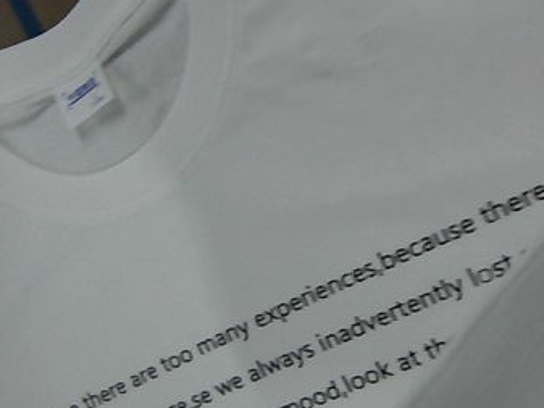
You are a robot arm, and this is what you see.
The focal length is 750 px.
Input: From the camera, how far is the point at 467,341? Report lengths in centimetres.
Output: 21.5 centimetres.
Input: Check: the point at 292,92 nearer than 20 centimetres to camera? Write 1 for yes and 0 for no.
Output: 0
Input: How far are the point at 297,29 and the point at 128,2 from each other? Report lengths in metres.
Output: 0.086 metres.
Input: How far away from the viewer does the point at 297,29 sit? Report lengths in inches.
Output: 13.2 inches.
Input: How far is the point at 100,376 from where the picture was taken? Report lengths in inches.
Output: 15.7 inches.
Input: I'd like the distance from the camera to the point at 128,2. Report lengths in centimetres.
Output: 36.0 centimetres.
